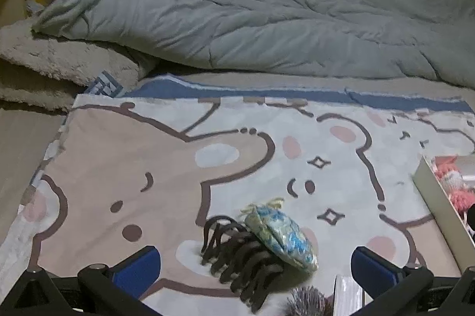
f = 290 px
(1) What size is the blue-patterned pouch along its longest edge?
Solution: About 3.2 inches
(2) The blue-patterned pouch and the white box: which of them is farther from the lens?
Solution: The white box
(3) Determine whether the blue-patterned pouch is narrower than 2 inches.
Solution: Yes
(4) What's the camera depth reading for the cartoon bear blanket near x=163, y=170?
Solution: About 15.6 inches
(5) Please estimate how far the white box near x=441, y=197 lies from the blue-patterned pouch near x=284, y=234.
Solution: About 10.3 inches
